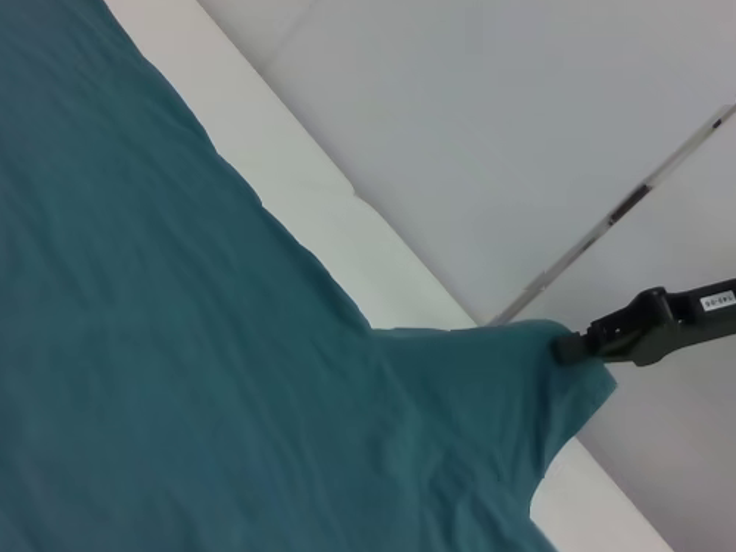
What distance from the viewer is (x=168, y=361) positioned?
39.8 centimetres

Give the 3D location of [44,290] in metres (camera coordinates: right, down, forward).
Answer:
(-0.133, 0.006, 0.368)

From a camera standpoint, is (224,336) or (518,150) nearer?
(224,336)

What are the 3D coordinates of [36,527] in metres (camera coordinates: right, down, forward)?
(-0.101, 0.077, 0.273)

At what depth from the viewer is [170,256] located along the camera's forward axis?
18.71 inches

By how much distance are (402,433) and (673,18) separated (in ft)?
1.589

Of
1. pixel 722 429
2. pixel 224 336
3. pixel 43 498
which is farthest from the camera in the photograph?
pixel 722 429

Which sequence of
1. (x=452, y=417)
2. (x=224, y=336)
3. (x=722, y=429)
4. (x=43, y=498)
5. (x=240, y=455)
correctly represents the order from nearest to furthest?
(x=43, y=498) < (x=240, y=455) < (x=224, y=336) < (x=452, y=417) < (x=722, y=429)

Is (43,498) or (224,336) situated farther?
(224,336)

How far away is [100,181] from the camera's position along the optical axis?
0.481 m

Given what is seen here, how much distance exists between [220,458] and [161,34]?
1.717 ft

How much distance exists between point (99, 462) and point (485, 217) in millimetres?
601

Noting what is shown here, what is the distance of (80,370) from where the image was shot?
34.6 cm

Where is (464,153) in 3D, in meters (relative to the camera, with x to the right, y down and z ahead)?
(0.094, -0.119, 0.874)

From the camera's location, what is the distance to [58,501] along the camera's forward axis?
11.32 inches

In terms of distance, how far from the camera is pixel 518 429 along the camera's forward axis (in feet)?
1.976

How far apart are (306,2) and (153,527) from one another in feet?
2.407

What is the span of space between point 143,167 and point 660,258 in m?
0.479

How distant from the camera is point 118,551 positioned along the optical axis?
0.292m

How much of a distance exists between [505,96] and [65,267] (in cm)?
55.8

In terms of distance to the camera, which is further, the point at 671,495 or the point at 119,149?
the point at 671,495

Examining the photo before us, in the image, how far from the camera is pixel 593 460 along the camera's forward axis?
809 mm

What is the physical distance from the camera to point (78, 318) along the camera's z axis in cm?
37.1
